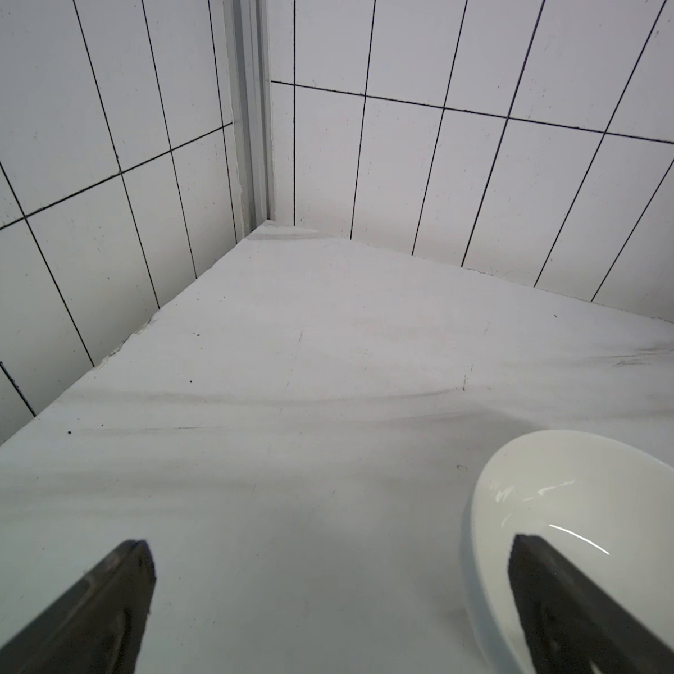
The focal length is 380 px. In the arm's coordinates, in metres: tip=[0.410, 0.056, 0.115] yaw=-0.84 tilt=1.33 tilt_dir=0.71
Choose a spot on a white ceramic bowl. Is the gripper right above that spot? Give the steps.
White ceramic bowl: at (640, 527)
Spot straight below the gripper: (302, 657)
Gap right in the picture ≈ 0.147 m
Gap up in the picture ≈ 0.037 m
Picture right, in the arm's axes = (cos(yaw), sin(yaw)) = (cos(-0.84), sin(-0.84)) = (0.667, -0.745)
Picture up, in the arm's axes = (-sin(yaw), cos(yaw)) = (0.745, 0.667)
Move = gap right × picture right + gap up × picture up = 0.147 × (0.667, -0.745) + 0.037 × (0.745, 0.667) = (0.126, -0.085) m
New position = tip + move = (0.410, 0.056) + (0.126, -0.085) = (0.536, -0.029) m
Length of the move = √(0.126² + (-0.085)²) = 0.152 m
Lined up (within 0.02 m)? 0.152 ≥ 0.02, so no
